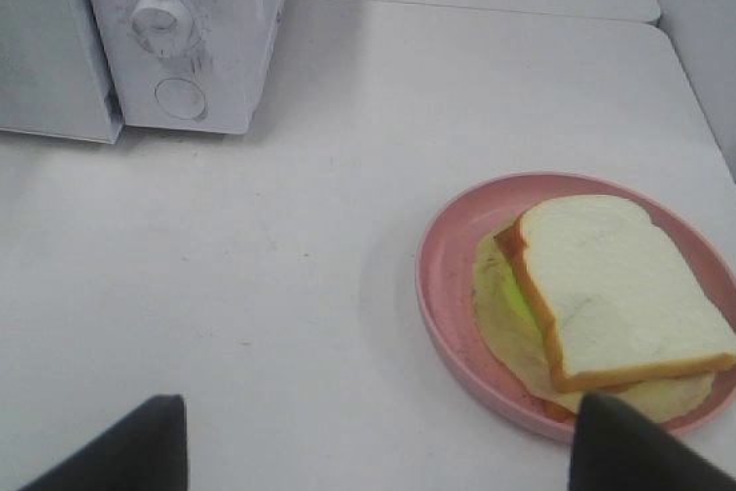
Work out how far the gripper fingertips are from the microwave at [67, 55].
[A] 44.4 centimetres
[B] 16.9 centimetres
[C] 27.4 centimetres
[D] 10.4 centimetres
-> A
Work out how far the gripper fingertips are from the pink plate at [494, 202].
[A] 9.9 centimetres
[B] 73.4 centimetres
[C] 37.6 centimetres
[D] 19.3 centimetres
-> C
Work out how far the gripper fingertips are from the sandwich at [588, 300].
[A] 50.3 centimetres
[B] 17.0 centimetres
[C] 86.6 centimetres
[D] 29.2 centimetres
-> D
